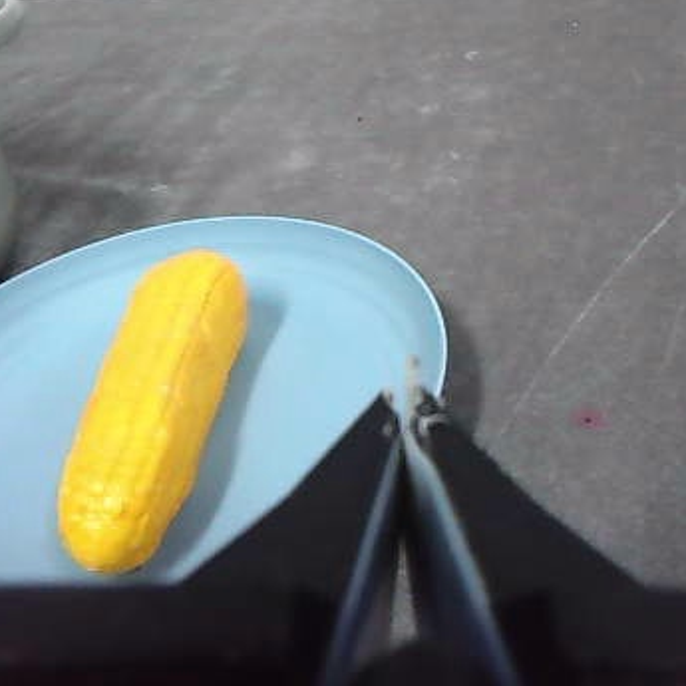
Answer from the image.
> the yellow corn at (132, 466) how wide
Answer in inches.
Around 1.5 inches.
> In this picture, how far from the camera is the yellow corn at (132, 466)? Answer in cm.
Around 25.9 centimeters.
